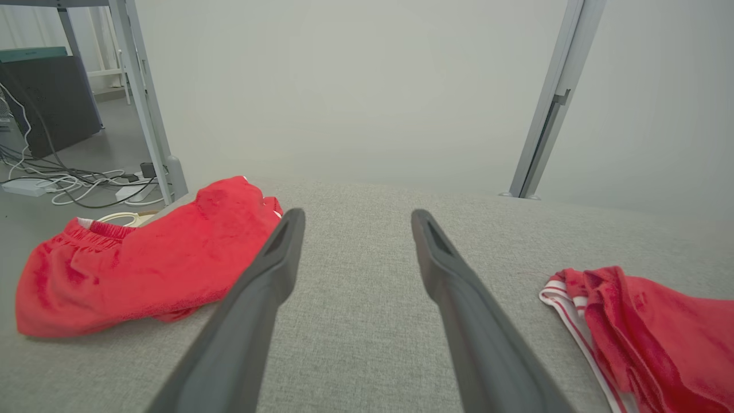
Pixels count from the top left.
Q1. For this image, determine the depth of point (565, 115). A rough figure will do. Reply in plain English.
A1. About 62 cm from the camera.

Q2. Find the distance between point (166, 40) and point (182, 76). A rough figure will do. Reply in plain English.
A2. Approximately 9 cm.

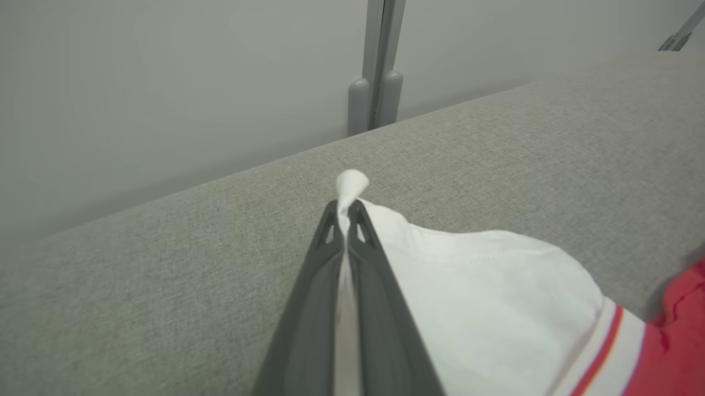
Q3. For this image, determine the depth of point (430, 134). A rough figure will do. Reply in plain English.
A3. About 21 cm from the camera.

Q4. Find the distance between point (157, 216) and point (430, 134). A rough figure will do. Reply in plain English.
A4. Approximately 20 cm.

